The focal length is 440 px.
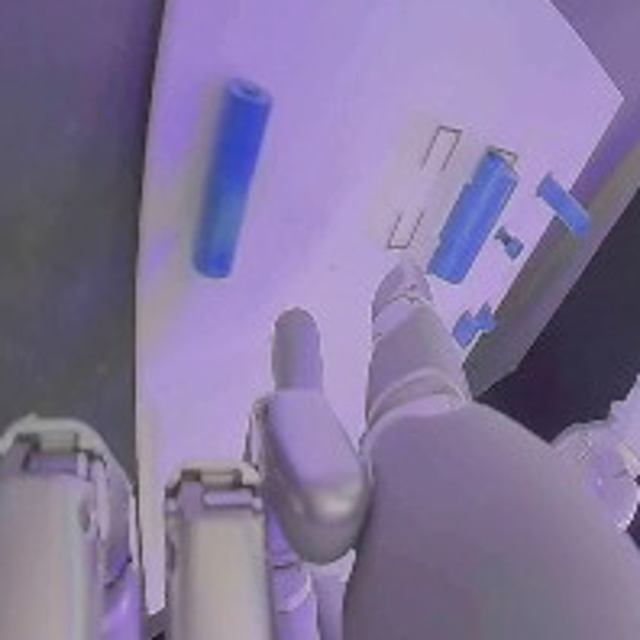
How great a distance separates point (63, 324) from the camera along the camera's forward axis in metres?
0.133

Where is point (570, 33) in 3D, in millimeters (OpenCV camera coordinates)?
(136, -141, 211)

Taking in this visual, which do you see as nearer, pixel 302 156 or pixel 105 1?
pixel 105 1

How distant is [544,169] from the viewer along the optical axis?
0.298 meters

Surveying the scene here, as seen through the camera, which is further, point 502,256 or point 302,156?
point 502,256

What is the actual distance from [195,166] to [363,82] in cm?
6.5

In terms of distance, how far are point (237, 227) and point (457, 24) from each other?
111 mm

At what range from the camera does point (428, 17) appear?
0.151 metres

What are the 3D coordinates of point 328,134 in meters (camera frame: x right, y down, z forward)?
(0.002, -0.055, 0.157)

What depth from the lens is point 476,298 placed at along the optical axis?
36.0cm

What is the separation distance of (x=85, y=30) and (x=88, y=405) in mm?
108

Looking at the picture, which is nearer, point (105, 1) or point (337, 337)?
point (105, 1)

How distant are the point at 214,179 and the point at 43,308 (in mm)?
62

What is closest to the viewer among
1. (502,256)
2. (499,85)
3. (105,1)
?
(105,1)

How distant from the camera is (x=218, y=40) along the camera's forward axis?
113 millimetres

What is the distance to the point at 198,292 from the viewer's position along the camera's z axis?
16.1 centimetres

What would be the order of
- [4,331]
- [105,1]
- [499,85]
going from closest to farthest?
[105,1]
[4,331]
[499,85]

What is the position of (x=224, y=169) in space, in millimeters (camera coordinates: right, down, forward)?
(-27, -35, 123)

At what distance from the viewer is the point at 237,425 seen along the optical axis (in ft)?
0.760

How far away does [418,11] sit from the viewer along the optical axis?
14.7cm

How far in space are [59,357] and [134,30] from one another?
87 mm

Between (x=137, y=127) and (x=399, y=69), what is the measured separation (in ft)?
0.315

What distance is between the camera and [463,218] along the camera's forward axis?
21.5cm
